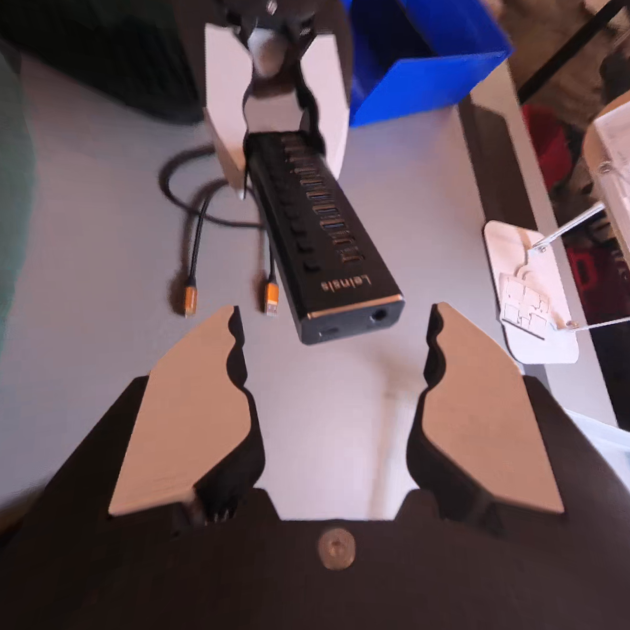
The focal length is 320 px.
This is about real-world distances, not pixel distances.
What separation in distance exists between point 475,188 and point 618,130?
18.7 cm

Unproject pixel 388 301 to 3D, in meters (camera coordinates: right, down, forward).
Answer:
(0.033, -0.006, 0.138)

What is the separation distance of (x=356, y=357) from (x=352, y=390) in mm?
34

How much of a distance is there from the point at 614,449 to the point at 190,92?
61.6 centimetres

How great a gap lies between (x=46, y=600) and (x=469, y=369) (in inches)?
3.78

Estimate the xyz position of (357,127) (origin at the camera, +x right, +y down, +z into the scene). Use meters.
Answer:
(0.061, -0.255, 0.440)

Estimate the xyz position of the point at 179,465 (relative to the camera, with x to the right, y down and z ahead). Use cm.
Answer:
(-2.8, 3.1, 6.7)

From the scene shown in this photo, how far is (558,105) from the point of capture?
255.6cm

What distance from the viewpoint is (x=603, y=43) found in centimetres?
356.3

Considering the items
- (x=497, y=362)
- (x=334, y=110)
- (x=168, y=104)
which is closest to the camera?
(x=497, y=362)

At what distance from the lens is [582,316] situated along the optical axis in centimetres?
51.9

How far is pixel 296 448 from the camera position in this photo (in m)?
0.286

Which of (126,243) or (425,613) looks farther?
(126,243)

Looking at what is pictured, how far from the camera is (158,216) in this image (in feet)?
0.998

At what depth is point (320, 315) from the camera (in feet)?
0.434

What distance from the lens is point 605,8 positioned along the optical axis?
1.681 meters

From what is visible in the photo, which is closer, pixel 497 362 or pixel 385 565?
pixel 385 565

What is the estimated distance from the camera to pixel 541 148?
6.052 ft

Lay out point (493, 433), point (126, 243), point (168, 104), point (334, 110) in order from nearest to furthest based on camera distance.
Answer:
point (493, 433) < point (334, 110) < point (126, 243) < point (168, 104)

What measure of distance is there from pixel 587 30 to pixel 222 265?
2676mm

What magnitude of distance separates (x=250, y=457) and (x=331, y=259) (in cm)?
10.3

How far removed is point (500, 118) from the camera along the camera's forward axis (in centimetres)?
60.2
